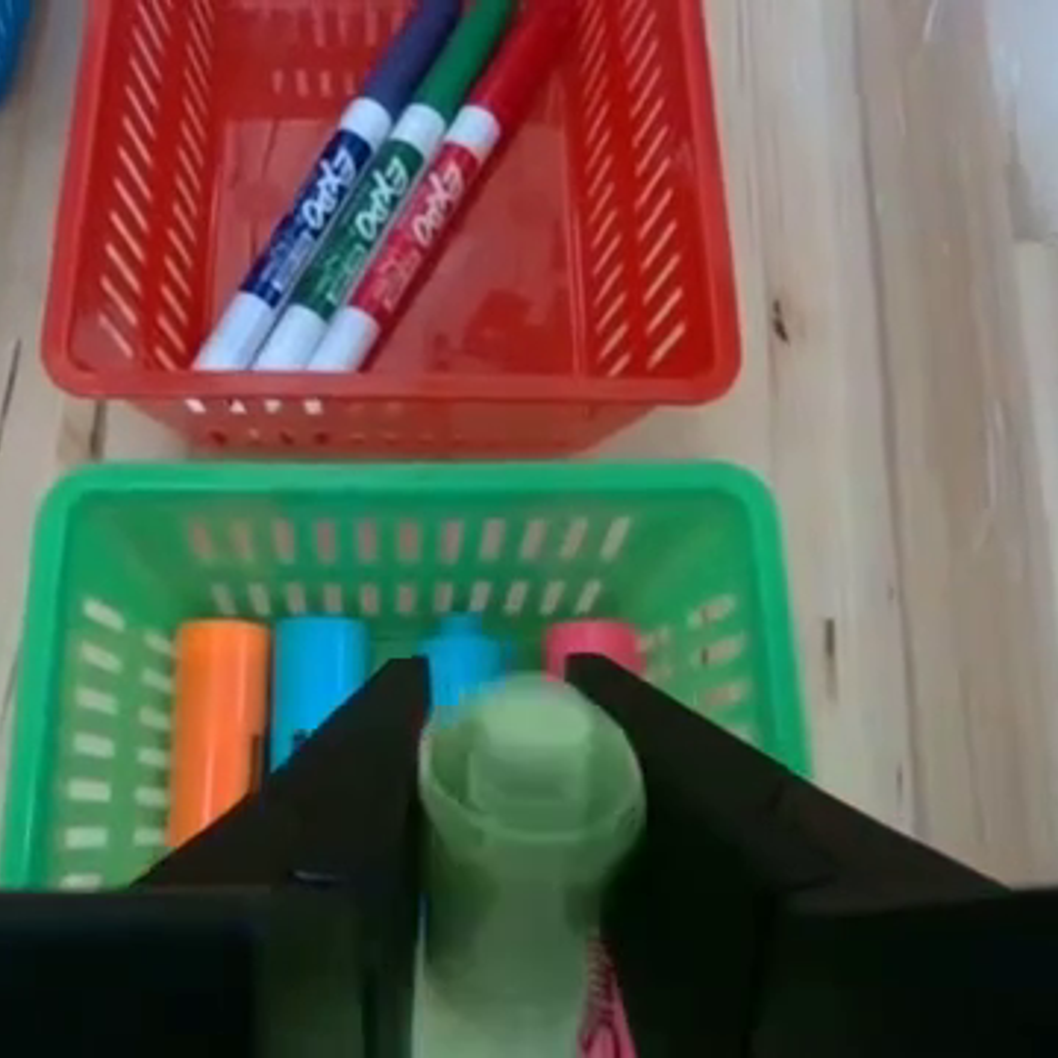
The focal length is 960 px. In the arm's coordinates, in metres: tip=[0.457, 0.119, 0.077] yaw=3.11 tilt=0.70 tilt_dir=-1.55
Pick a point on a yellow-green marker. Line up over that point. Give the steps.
Yellow-green marker: pixel (518, 809)
Spot straight below the gripper: (487, 780)
Error right in the picture: about -0.001 m
Error up in the picture: about -0.014 m
Picture right, in the arm's axes = (cos(yaw), sin(yaw)) = (cos(3.11), sin(3.11)) = (-1.000, 0.032)
Picture up, in the arm's axes = (-sin(yaw), cos(yaw)) = (-0.032, -1.000)
Move = error right * picture right + error up * picture up = -0.001 * (-1.000, 0.032) + (-0.014) * (-0.032, -1.000) = (0.001, 0.014) m
Target = tip + move = (0.457, 0.119) + (0.001, 0.014) = (0.458, 0.133) m
Length of the move = sqrt(0.001^2 + 0.014^2) = 0.014 m
Lined up to begin with (within 0.02 m)? 0.014 < 0.02, so yes
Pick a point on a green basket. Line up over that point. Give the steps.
Green basket: pixel (104, 633)
Spot straight below the gripper: (487, 780)
Error right in the picture: about -0.063 m
Error up in the picture: about 0.019 m
Picture right, in the arm's axes = (cos(yaw), sin(yaw)) = (cos(3.11), sin(3.11)) = (-1.000, 0.032)
Picture up, in the arm's axes = (-sin(yaw), cos(yaw)) = (-0.032, -1.000)
Move = error right * picture right + error up * picture up = -0.063 * (-1.000, 0.032) + 0.019 * (-0.032, -1.000) = (0.062, -0.021) m
Target = tip + move = (0.457, 0.119) + (0.062, -0.021) = (0.519, 0.098) m
Length of the move = sqrt(0.062^2 + (-0.021)^2) = 0.065 m
Lined up to begin with (within 0.02 m)? 0.065 >= 0.02, so no
